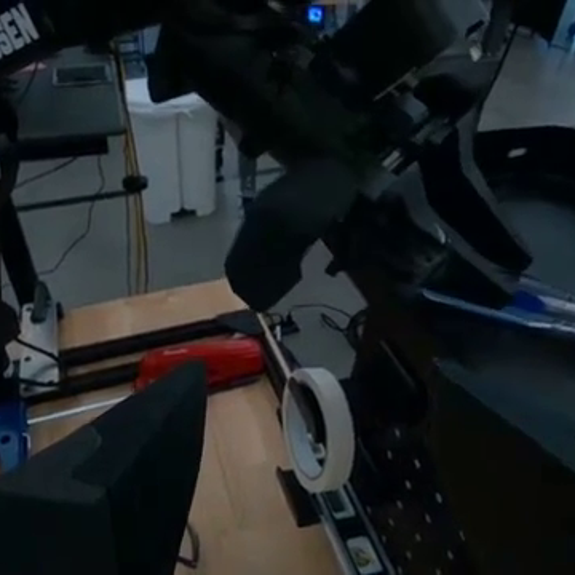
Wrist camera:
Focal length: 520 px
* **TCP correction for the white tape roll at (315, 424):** right: 30 mm / down: 190 mm
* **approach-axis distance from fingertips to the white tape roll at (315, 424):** 252 mm
